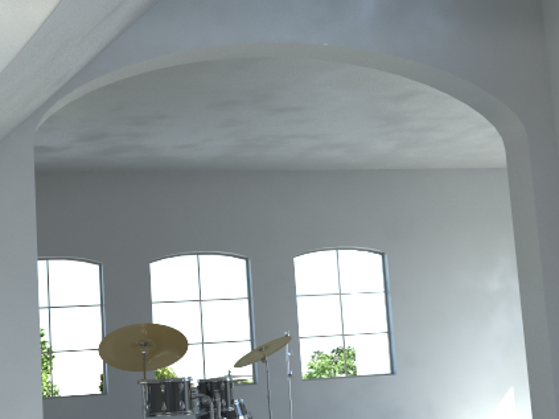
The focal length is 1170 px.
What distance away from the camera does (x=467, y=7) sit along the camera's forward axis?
20.4ft

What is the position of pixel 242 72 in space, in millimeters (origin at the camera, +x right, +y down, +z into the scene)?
(-241, -899, 7651)

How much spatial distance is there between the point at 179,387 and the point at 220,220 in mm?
2946

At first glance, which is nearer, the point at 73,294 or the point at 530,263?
the point at 530,263

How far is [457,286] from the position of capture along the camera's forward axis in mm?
11607

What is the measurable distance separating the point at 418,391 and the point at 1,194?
674cm

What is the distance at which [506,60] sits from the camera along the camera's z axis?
624 centimetres

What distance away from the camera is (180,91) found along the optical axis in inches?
317

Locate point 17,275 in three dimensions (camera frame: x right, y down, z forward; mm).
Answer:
(-1185, 299, 5331)

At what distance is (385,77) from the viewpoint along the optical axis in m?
8.03

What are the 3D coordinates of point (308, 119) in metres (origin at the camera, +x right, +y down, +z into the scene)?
(0.23, -0.70, 9.17)

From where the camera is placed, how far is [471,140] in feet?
34.3

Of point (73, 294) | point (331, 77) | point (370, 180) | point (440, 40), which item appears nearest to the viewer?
point (440, 40)

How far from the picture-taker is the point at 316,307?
11.3 metres

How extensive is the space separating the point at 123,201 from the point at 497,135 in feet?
11.3

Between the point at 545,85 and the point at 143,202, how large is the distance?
5315 mm

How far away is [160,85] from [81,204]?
310 cm

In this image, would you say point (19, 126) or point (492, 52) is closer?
point (19, 126)

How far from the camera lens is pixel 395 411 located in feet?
36.8

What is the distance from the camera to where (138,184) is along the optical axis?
10.8 metres

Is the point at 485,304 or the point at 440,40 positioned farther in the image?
the point at 485,304

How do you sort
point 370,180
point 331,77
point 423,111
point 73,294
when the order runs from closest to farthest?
point 331,77 → point 423,111 → point 73,294 → point 370,180

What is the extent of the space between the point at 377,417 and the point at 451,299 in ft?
4.57
